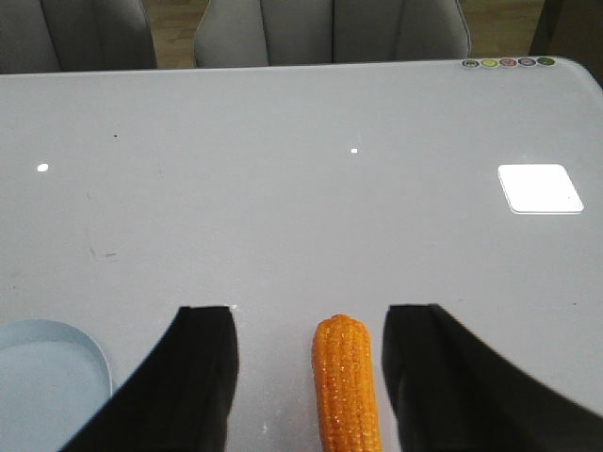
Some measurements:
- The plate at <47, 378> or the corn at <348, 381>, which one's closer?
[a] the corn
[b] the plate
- a
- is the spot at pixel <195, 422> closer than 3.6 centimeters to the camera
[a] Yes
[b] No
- b
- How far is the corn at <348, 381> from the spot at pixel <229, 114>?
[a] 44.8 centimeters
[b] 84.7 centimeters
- a
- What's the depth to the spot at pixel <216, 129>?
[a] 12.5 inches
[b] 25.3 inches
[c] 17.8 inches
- b
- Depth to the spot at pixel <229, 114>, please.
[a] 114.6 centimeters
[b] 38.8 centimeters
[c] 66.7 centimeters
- c
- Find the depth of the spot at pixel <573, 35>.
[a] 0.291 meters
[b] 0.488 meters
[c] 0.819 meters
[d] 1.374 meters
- d
